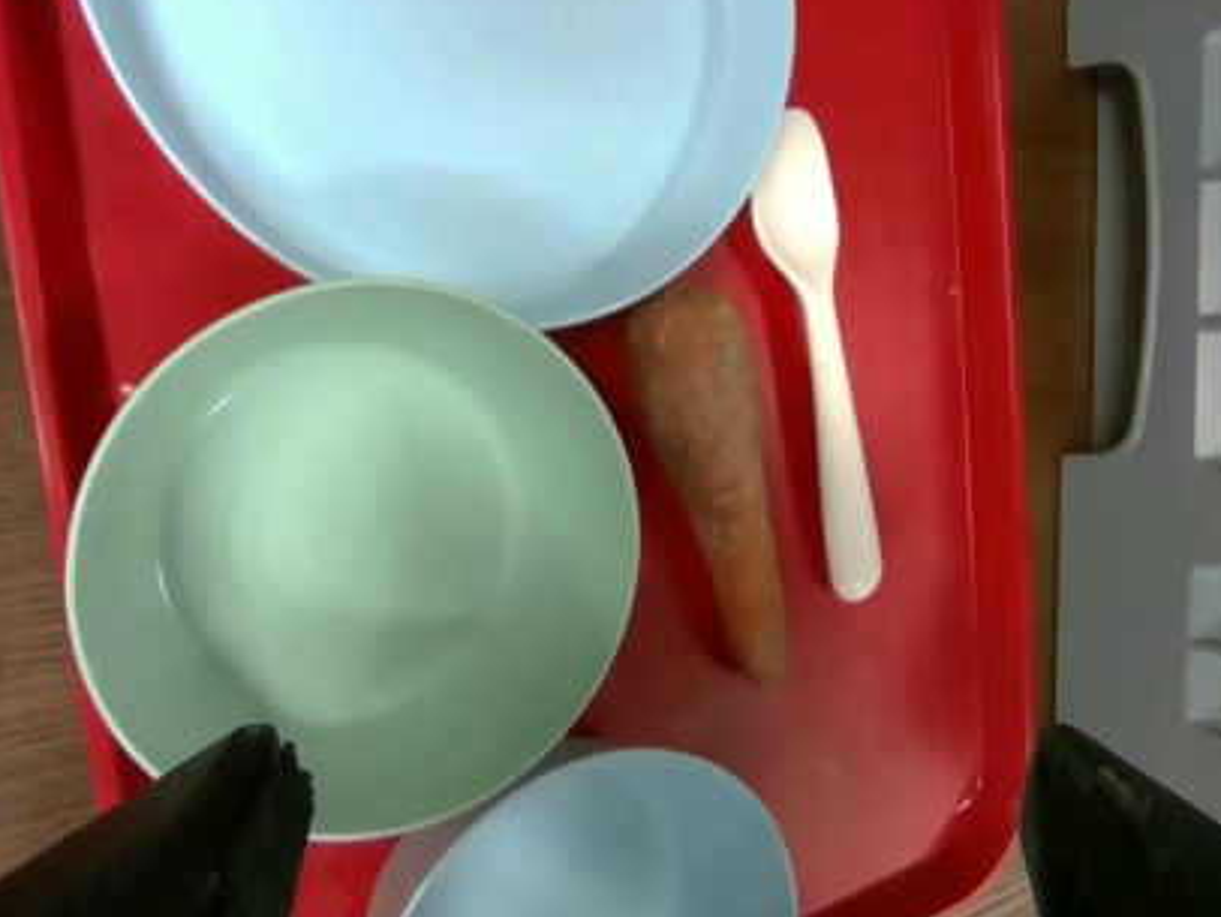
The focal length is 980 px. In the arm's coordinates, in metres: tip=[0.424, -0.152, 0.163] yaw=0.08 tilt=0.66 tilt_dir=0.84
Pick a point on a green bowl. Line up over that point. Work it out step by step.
Green bowl: at (353, 578)
Spot straight below the gripper: (325, 550)
Offset right in the picture: about 0.007 m
Offset up in the picture: about -0.008 m
Picture right, in the arm's axes = (cos(yaw), sin(yaw)) = (cos(0.08), sin(0.08)) = (0.997, 0.080)
Picture up, in the arm's axes = (-sin(yaw), cos(yaw)) = (-0.080, 0.997)
Move = offset right * picture right + offset up * picture up = 0.007 * (0.997, 0.080) + (-0.008) * (-0.080, 0.997) = (0.008, -0.007) m
Target = tip + move = (0.424, -0.152) + (0.008, -0.007) = (0.432, -0.159) m
Length of the move = sqrt(0.008^2 + (-0.007)^2) = 0.011 m
Lined up before the move (within 0.02 m)? 0.011 < 0.02, so yes
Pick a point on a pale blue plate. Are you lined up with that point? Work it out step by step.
Pale blue plate: at (425, 67)
Spot straight below the gripper: (325, 550)
Offset right in the picture: about 0.024 m
Offset up in the picture: about 0.122 m
Picture right, in the arm's axes = (cos(yaw), sin(yaw)) = (cos(0.08), sin(0.08)) = (0.997, 0.080)
Picture up, in the arm's axes = (-sin(yaw), cos(yaw)) = (-0.080, 0.997)
Move = offset right * picture right + offset up * picture up = 0.024 * (0.997, 0.080) + 0.122 * (-0.080, 0.997) = (0.014, 0.124) m
Target = tip + move = (0.424, -0.152) + (0.014, 0.124) = (0.438, -0.028) m
Length of the move = sqrt(0.014^2 + 0.124^2) = 0.125 m
Lined up (within 0.02 m)? 0.125 >= 0.02, so no
